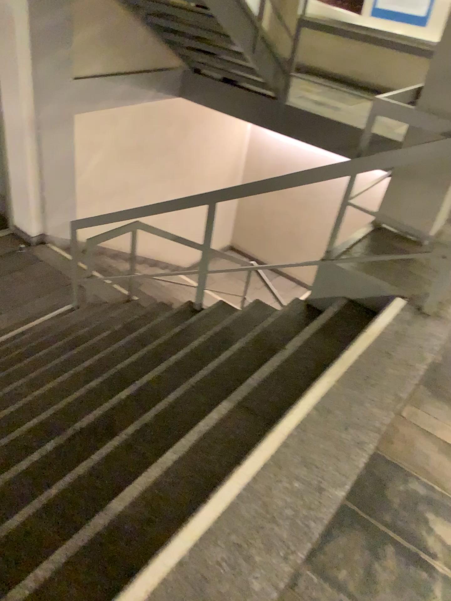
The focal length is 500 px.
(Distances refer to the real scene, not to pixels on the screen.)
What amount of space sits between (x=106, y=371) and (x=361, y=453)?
164 centimetres

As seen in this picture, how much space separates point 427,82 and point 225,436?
2386 millimetres

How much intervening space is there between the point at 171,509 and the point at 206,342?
1.35m

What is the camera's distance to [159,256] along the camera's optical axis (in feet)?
16.4

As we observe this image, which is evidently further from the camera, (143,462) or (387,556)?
(143,462)

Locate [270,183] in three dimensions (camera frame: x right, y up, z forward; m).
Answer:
(0.27, 0.65, 2.92)

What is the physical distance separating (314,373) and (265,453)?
615mm

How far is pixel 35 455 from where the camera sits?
2.17 meters

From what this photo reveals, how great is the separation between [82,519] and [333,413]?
3.29 feet

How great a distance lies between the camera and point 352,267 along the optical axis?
2.97 m

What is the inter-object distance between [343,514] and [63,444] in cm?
129

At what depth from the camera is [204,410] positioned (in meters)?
2.24

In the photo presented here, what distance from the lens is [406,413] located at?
6.53ft

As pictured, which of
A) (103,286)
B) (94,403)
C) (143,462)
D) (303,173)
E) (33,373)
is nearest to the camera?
(143,462)

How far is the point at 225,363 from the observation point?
258 centimetres

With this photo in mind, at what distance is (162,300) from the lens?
4.13m

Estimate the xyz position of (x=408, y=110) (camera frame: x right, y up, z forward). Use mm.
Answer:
(932, 931, 2512)

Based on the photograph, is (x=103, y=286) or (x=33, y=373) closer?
(x=33, y=373)

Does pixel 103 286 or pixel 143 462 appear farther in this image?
pixel 103 286

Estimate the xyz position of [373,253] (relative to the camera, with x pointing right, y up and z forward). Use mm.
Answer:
(929, 253, 3098)

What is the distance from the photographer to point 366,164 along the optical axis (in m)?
2.51

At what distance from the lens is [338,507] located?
5.23ft

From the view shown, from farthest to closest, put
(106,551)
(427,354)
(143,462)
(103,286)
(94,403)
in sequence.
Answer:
1. (103,286)
2. (94,403)
3. (427,354)
4. (143,462)
5. (106,551)
